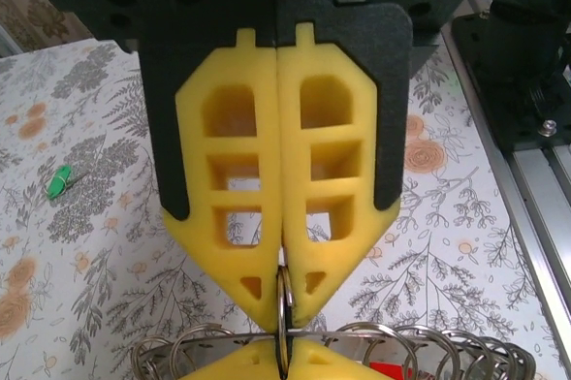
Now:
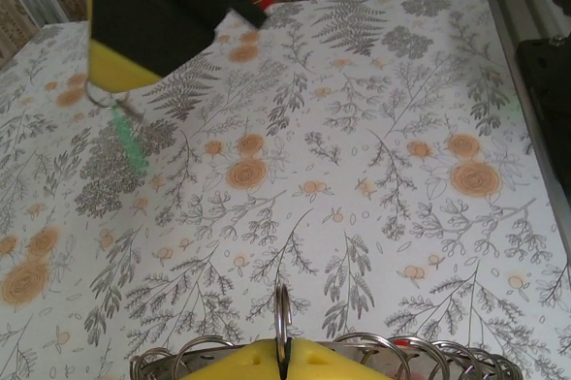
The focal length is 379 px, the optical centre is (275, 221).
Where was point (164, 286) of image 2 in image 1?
[141, 299]
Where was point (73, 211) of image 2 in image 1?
[47, 240]
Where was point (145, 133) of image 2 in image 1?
[109, 154]
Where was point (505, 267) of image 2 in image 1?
[455, 235]
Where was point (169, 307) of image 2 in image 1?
[148, 318]
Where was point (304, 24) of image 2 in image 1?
hidden
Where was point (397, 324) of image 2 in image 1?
[361, 302]
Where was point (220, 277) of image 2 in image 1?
[193, 283]
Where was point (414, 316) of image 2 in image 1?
[375, 293]
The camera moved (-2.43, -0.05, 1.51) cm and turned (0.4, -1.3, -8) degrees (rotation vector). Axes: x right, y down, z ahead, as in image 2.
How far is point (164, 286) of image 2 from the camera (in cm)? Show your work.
Match in image 1: (141, 299)
Lens distortion: small
Without the rotation = (141, 299) rotated by (-0.4, 1.3, 8) degrees = (141, 282)
Disparity in x = 141 - 164 = -23 px
Pixels from centre = 141 - 275 = -134 px
Depth = (focal length * move right - pixels from centre * move ahead) / disparity = (379 * (-2.43) - (-134) * 1.51) / (-23) = (-920.97 - (-202.34)) / (-23) = -718.63 / (-23) = 31.2 cm
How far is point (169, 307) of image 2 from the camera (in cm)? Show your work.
Match in image 1: (148, 318)
Lens distortion: small
Without the rotation = (148, 318) rotated by (-0.4, 1.3, 8) degrees = (145, 302)
Disparity in x = 145 - 169 = -24 px
Pixels from centre = 145 - 275 = -130 px
Depth = (focal length * move right - pixels from centre * move ahead) / disparity = (379 * (-2.43) - (-130) * 1.51) / (-24) = (-920.97 - (-196.3)) / (-24) = -724.67 / (-24) = 30.2 cm
